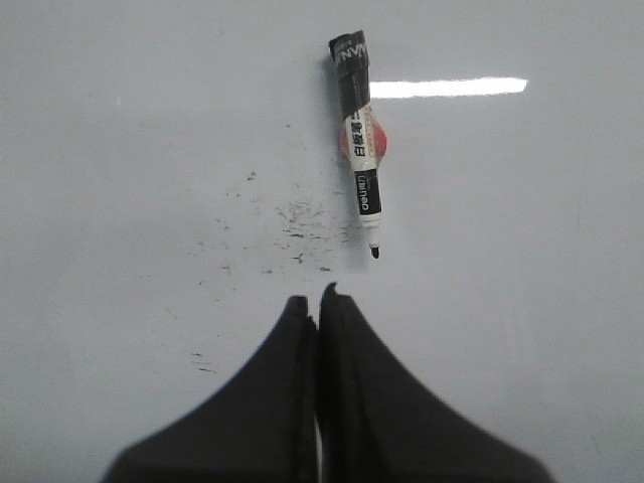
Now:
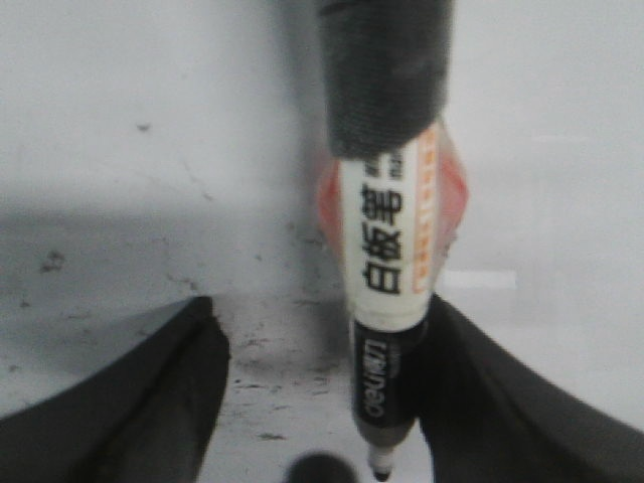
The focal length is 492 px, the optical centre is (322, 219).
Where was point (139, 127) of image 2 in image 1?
[287, 125]
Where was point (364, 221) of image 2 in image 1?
[352, 135]
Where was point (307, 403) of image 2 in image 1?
[339, 247]
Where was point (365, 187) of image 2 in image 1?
[351, 123]
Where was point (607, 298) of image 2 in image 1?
[451, 191]
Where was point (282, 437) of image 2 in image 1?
[329, 269]
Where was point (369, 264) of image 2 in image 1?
[355, 147]
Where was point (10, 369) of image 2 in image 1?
[226, 226]
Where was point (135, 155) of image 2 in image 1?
[285, 134]
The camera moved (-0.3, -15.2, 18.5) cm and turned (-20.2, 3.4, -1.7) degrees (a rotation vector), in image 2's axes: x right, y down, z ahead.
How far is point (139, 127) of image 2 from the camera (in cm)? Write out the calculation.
Match in image 1: (287, 125)
Lens distortion: small
Corrected for the turn = (287, 125) rotated by (20.2, -3.4, 1.7) degrees = (256, -80)
Parallax in y = -80 - 127 = -207 px
Pixels from centre = -80 - 219 = -299 px
Depth = (focal length * move down - pixels from centre * move ahead) / parallax = (492 * (-15.2) - (-299) * 18.5) / (-207) = (-7478.4 - (-5531.5)) / (-207) = -1946.9 / (-207) = 9.4 cm
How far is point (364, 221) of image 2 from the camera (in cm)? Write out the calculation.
Match in image 1: (352, 135)
Lens distortion: small
Corrected for the turn = (352, 135) rotated by (20.2, -3.4, 1.7) degrees = (330, -63)
Parallax in y = -63 - 221 = -284 px
Pixels from centre = -63 - 219 = -282 px
Depth = (focal length * move down - pixels from centre * move ahead) / parallax = (492 * (-15.2) - (-282) * 18.5) / (-284) = (-7478.4 - (-5217)) / (-284) = -2261.4 / (-284) = 8.0 cm
